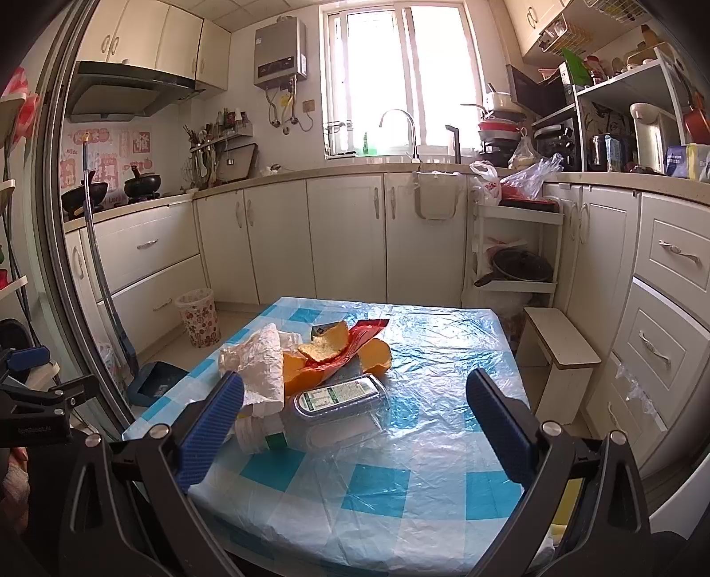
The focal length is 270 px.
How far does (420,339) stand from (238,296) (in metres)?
1.354

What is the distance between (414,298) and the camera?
128.9cm

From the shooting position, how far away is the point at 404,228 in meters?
1.171

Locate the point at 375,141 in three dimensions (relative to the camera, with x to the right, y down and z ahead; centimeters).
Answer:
(13.0, -101.5, 157.7)

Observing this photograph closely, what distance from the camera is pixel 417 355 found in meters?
0.414

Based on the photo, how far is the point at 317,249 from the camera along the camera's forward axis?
4.318 ft

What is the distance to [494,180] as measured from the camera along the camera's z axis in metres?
0.892

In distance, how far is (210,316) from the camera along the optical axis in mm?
1226

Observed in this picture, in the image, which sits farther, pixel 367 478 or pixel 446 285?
pixel 446 285

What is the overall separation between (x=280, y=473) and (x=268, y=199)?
1292 mm

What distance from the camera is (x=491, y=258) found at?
105.0cm

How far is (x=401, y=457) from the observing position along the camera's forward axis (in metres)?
0.242

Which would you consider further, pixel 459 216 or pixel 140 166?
pixel 140 166

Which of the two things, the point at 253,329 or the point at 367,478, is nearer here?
the point at 367,478

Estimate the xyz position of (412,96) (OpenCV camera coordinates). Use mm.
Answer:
(374, -1320, 1418)

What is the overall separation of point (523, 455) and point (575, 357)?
78.7cm

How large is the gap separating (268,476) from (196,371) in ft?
0.803
